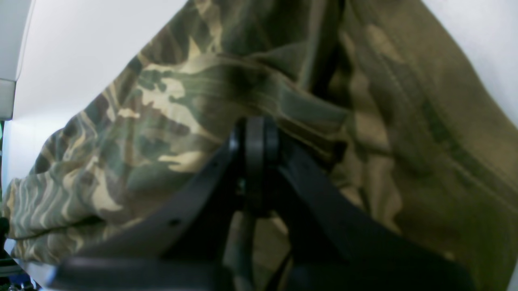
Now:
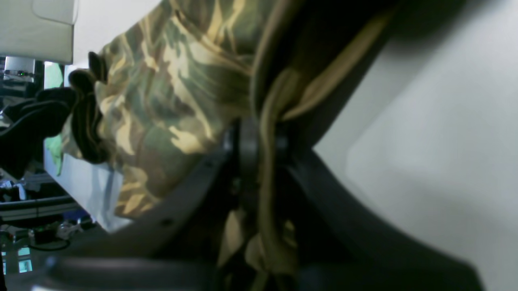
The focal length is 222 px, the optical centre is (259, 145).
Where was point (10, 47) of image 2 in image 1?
out of view
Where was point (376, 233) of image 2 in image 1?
on the gripper
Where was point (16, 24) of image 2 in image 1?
out of view
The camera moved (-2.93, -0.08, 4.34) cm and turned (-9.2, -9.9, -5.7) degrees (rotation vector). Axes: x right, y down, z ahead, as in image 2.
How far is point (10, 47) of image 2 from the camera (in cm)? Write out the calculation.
Match in image 1: out of view, so can't triangulate
Depth by eye: about 50.8 cm
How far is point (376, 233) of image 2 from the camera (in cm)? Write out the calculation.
Match in image 1: it moves with the camera, so can't triangulate
Depth by eye: about 5.5 cm
